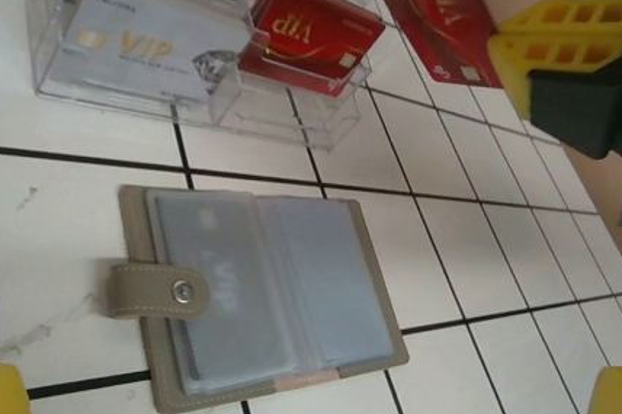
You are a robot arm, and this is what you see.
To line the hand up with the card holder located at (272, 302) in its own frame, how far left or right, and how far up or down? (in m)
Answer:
0.016 meters left, then 0.104 meters down
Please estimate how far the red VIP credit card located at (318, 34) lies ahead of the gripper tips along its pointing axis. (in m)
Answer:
0.274 meters
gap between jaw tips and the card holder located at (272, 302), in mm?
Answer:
187 millimeters
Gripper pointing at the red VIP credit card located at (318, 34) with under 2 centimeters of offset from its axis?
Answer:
yes
